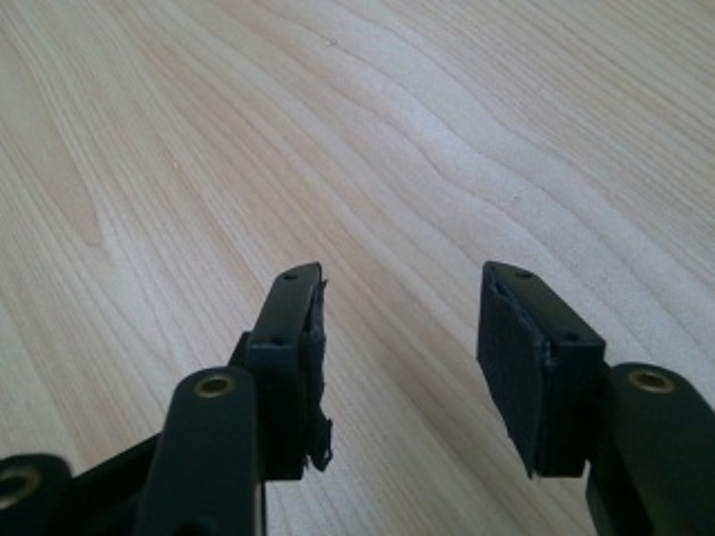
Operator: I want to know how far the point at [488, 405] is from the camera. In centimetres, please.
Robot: 13.8 cm
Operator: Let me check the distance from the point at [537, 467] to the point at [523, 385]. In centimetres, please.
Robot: 1.2 cm
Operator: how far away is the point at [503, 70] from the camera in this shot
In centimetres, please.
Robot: 16.9 cm
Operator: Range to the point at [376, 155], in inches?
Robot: 6.5 in
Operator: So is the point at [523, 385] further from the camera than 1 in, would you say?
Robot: Yes
